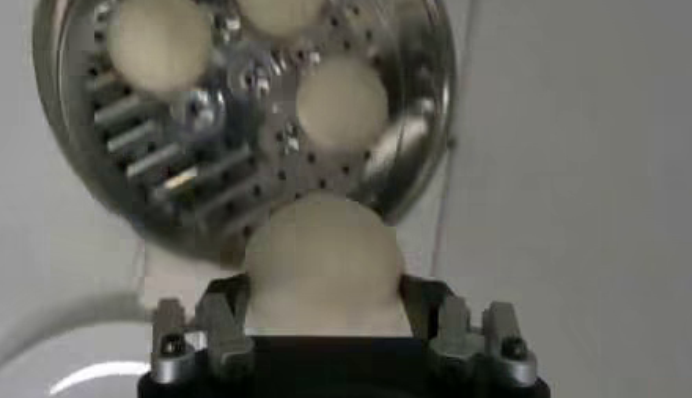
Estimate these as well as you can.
I need the depth offset of the spot at (431,112) relative to the bun seen at (323,266), please. Report lengths in meters. Answer in a sentence. The distance from the camera to the spot at (431,112) exceeds that to the bun seen at (323,266) by 0.153 m.
distance from camera to the spot at (101,213)? Report lengths in meters. Answer in a sentence. From the viewpoint of this photo, the spot at (101,213) is 0.488 m away.
How far is the spot at (431,112) away from the bun seen at (323,266)? Report lengths in meters. Answer in a sentence. The vector from the spot at (431,112) to the bun seen at (323,266) has a length of 0.194 m.
Which has the lower depth value, the spot at (230,76) or the spot at (287,294)? Answer in a sentence. Of the spot at (230,76) and the spot at (287,294), nearest the camera position is the spot at (287,294).
What's the camera's distance to the spot at (36,24)? Report lengths in meters. Answer in a sentence. Along the camera's viewing axis, the spot at (36,24) is 0.289 m out.
What's the z-distance of the spot at (686,298) from the camera? Report lengths in meters. Answer in a sentence. From the lens, the spot at (686,298) is about 0.699 m away.
camera to the spot at (302,41) distance pls
Report lengths in meters. Answer in a sentence. The estimated depth of the spot at (302,41) from the camera is 0.422 m.
